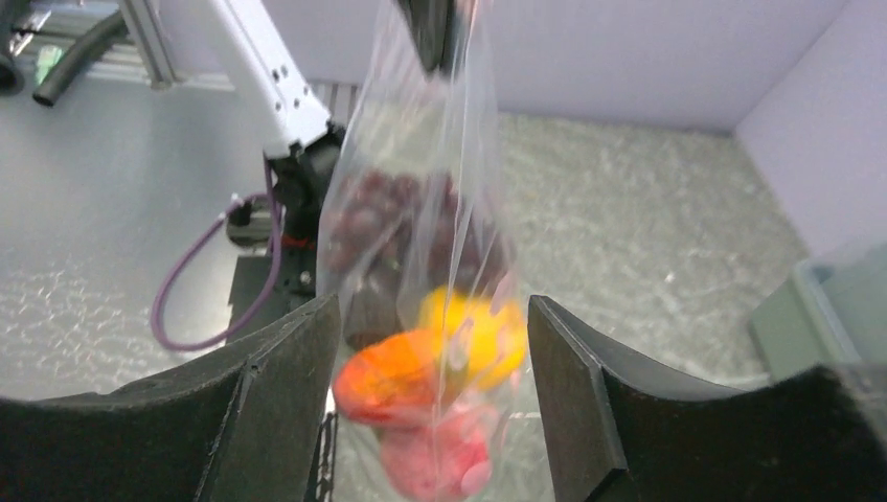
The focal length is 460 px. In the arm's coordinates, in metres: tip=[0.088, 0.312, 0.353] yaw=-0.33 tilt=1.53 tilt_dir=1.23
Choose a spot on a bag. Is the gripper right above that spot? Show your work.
Bag: pixel (426, 408)
Spot straight below the gripper: (403, 422)
Error right in the image: about 0.012 m
Error up in the image: about 0.006 m
Image right, in the arm's axes = (cos(yaw), sin(yaw)) = (cos(-0.33), sin(-0.33)) = (0.946, -0.324)
Image up, in the arm's axes = (-sin(yaw), cos(yaw)) = (0.324, 0.946)
Move = error right * image right + error up * image up = 0.012 * (0.946, -0.324) + 0.006 * (0.324, 0.946) = (0.013, 0.002) m
Goal = tip + move = (0.088, 0.312) + (0.013, 0.002) = (0.101, 0.314) m
Length of the move = sqrt(0.013^2 + 0.002^2) = 0.013 m
Lined up (within 0.02 m)? 0.013 < 0.02, so yes
